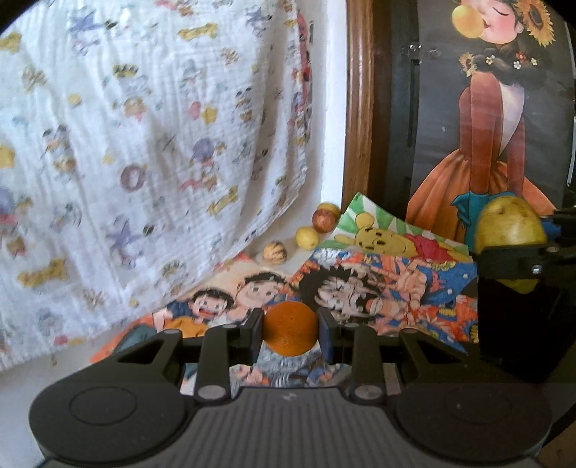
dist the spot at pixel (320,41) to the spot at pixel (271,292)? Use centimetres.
68.3 centimetres or so.
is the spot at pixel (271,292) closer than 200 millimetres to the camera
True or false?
false
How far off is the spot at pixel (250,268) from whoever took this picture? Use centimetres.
Somewhere near 55.7 centimetres.
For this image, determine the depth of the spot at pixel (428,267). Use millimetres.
506 millimetres or so.
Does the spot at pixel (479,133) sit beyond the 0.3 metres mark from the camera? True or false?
true
